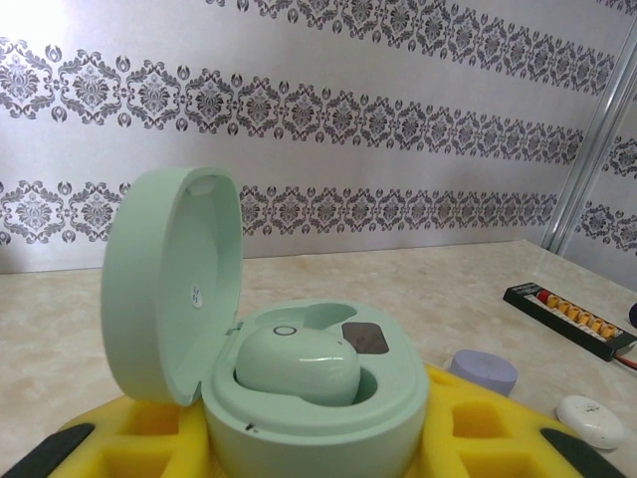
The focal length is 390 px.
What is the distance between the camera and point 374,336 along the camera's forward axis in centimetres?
8.1

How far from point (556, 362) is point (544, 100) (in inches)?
19.03

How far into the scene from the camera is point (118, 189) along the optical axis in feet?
1.46

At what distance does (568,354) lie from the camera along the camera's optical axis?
0.46m

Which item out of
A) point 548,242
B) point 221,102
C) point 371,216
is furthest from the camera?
point 548,242

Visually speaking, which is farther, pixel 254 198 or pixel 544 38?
pixel 544 38

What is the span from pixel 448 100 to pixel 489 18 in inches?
4.90

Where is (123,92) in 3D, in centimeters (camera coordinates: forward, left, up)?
(40.7, 19.7, 15.7)

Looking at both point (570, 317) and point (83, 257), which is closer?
point (83, 257)

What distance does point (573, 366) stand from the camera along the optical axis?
0.43 m

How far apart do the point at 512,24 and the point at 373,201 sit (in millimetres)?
341

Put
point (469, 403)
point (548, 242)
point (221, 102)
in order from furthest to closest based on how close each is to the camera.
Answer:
point (548, 242) > point (221, 102) > point (469, 403)

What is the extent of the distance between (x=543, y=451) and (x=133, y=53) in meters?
0.46

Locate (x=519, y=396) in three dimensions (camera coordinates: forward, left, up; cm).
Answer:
(37.4, -20.0, -14.9)

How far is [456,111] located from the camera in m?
0.61

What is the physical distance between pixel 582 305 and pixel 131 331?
68.9 centimetres

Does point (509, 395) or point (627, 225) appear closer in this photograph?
point (509, 395)

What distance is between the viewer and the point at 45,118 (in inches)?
15.20

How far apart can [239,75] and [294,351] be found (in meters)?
0.45

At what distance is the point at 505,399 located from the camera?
2.74 inches

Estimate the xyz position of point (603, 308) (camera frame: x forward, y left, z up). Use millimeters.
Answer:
(586, -442, -100)

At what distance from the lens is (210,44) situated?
0.42 m

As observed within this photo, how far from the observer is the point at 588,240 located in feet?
2.66
